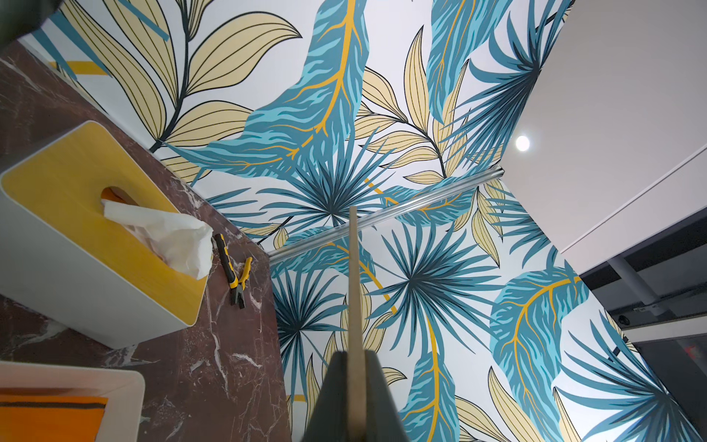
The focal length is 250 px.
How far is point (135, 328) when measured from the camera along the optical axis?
0.280 m

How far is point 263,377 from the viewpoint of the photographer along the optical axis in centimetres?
60.4

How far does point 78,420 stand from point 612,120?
3.307ft

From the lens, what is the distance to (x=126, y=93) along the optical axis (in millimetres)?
409

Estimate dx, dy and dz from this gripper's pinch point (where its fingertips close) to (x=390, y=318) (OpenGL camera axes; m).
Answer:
(0.121, -0.245, -0.701)

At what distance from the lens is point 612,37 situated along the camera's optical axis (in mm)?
544

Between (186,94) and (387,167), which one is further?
(387,167)

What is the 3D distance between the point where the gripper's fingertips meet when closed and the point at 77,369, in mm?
227

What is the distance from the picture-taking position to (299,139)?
0.598m

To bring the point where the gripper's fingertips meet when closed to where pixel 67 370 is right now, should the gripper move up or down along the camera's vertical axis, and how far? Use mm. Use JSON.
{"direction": "down", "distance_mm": 51}

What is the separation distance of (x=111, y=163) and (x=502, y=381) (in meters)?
0.906

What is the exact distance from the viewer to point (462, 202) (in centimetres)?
93.9

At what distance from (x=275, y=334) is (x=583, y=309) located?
898 millimetres

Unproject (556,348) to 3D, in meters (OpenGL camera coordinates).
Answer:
(0.559, -0.330, -0.678)

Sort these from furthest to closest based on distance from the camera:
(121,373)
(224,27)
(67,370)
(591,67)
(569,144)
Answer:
1. (569,144)
2. (591,67)
3. (224,27)
4. (121,373)
5. (67,370)

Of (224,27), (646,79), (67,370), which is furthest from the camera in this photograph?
(646,79)

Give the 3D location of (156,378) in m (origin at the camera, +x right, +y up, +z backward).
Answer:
(-0.270, -0.203, -0.340)

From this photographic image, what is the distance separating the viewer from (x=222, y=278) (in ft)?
1.875

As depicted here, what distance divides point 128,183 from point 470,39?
66.4 cm

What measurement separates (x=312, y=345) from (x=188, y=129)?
25.93 inches

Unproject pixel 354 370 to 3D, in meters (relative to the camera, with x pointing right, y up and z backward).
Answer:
(0.001, -0.043, -0.077)

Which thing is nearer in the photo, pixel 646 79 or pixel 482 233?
pixel 646 79

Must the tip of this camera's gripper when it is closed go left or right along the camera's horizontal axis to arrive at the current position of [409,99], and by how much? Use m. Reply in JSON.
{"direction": "right", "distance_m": 0.140}

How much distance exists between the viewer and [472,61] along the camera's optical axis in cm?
58.5

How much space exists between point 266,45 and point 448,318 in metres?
0.797

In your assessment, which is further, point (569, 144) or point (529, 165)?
point (529, 165)

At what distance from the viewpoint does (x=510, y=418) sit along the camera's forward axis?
63.4 cm
